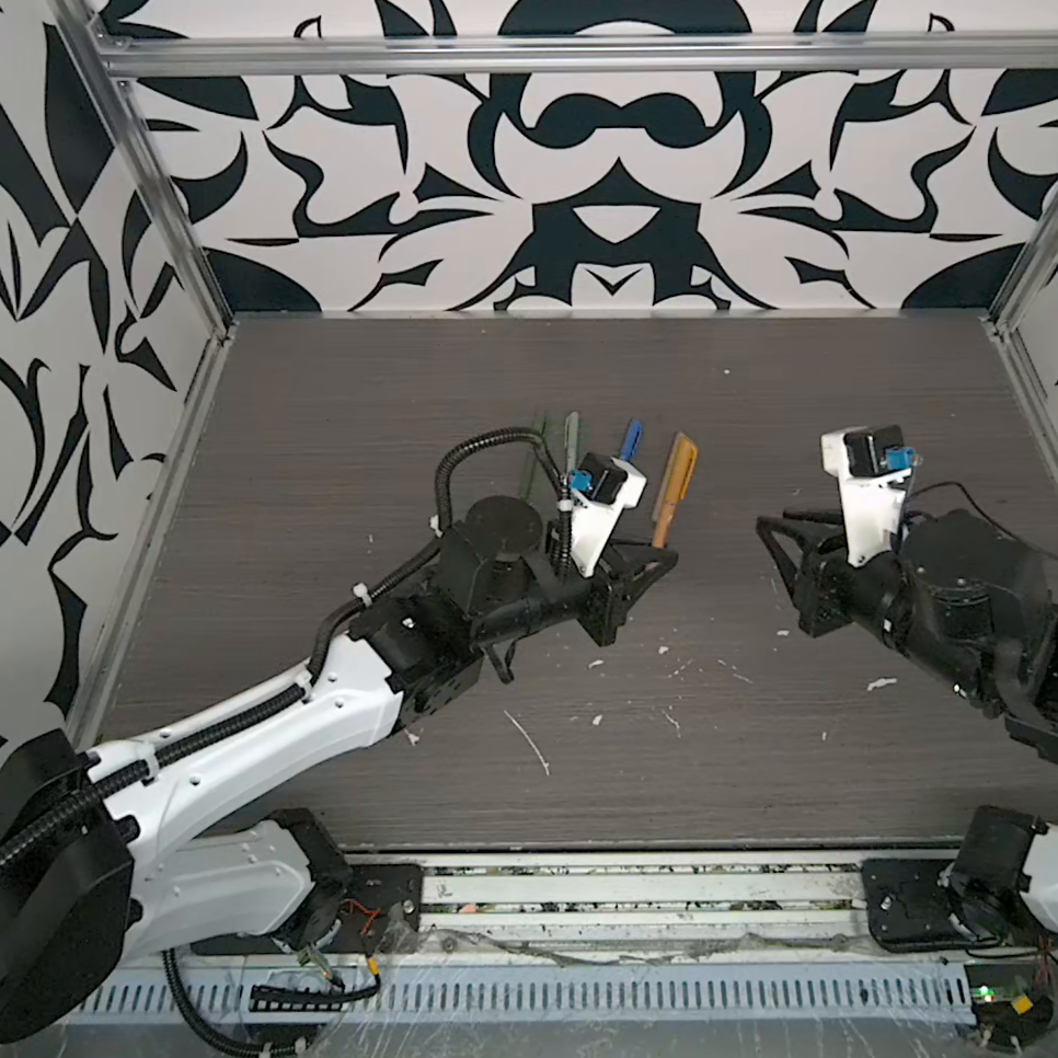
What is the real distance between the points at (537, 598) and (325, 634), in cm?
16.1
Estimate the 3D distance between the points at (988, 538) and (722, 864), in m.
0.49
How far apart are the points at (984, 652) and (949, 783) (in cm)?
43.9
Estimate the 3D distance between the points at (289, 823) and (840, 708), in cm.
54.5
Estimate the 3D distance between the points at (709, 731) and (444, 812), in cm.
27.7
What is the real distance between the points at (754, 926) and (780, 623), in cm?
30.6
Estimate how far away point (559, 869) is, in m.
0.78
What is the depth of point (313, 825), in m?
0.69
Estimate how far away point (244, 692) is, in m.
0.50
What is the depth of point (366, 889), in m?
0.76
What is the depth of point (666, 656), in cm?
90.8
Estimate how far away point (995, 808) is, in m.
0.69
